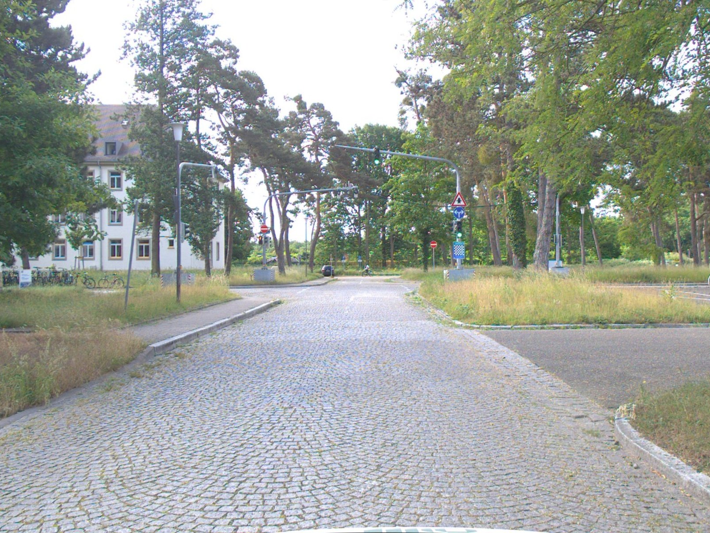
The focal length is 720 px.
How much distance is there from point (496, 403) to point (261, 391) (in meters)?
2.76

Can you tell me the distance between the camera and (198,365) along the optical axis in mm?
11173

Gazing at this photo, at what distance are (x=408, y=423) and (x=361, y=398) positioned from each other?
1.31m

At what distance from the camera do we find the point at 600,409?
7.69 metres

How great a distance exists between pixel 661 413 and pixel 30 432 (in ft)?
20.0

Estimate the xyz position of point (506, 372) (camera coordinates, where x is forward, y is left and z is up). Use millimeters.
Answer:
(10360, -2202, -1477)

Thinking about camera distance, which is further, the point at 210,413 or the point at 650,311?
the point at 650,311

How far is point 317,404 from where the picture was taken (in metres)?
7.72

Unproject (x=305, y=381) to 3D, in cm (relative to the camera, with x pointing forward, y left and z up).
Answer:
(922, 63, -141)

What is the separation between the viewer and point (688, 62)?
6.26m

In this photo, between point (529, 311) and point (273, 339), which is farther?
point (529, 311)

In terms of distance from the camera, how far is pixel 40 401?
8595 millimetres

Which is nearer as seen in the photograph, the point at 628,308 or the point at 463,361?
the point at 463,361

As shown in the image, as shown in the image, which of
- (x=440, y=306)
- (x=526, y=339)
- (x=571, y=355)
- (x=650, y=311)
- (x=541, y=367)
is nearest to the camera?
(x=541, y=367)

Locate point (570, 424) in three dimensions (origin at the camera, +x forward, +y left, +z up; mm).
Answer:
(7038, -2134, -1497)

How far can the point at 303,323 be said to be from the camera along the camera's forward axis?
61.6ft

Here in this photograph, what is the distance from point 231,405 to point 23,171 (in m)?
4.95

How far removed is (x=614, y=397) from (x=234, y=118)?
48.4m

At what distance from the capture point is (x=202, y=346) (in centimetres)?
1408

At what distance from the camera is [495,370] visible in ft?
34.7

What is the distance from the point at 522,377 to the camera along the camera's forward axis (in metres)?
9.99

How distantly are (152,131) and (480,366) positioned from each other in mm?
44711

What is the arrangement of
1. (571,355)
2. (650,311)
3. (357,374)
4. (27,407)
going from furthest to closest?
(650,311) → (571,355) → (357,374) → (27,407)
